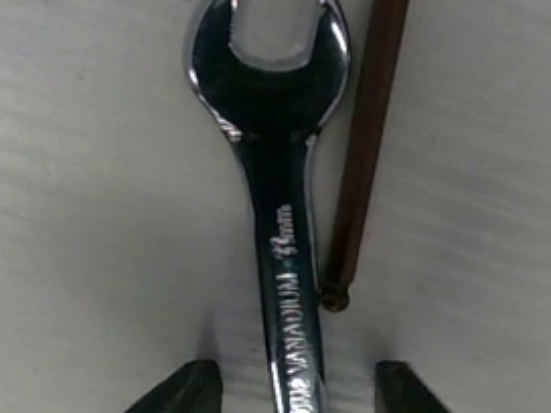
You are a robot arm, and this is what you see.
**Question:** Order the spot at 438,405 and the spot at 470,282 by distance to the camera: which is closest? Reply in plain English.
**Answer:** The spot at 438,405 is nearer.

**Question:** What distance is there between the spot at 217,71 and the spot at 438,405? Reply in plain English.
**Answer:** Estimated: 60 millimeters.

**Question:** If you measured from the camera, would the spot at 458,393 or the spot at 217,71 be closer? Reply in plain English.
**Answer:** The spot at 217,71.

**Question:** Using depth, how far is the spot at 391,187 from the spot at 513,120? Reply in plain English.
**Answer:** Roughly 22 millimeters.

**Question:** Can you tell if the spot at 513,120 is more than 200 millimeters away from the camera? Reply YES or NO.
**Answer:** NO

